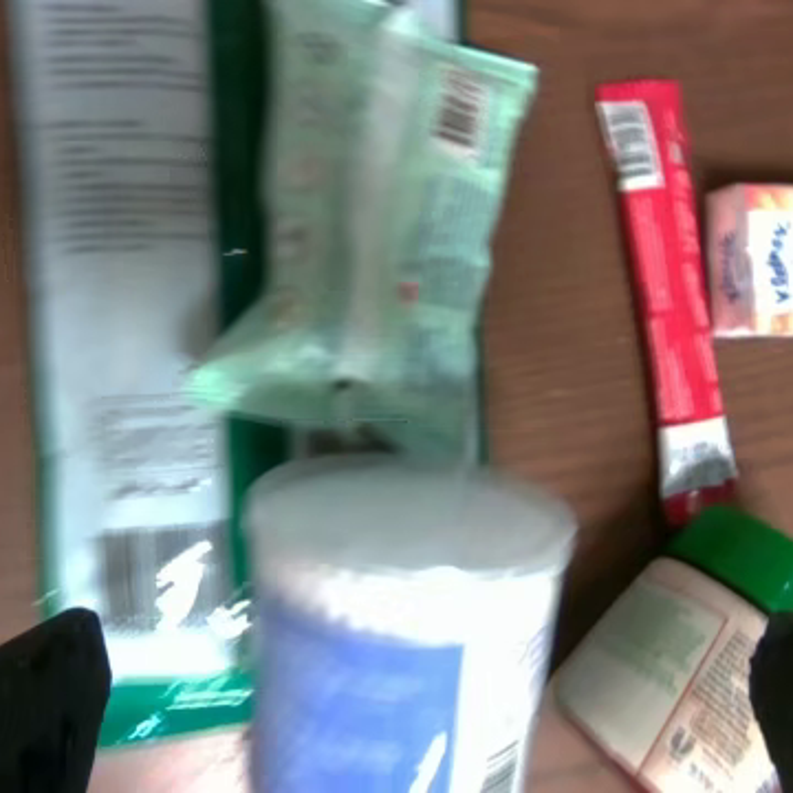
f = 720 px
In a per-half count of items, which half's total, left or right, does the red packet at (x=642, y=106) not add to?
1: right 2: left
2
If I flick the red packet at (x=642, y=106) sideways toward whichever left-or-right border of the image is farthest, does it go right or left?
1: left 2: right
1
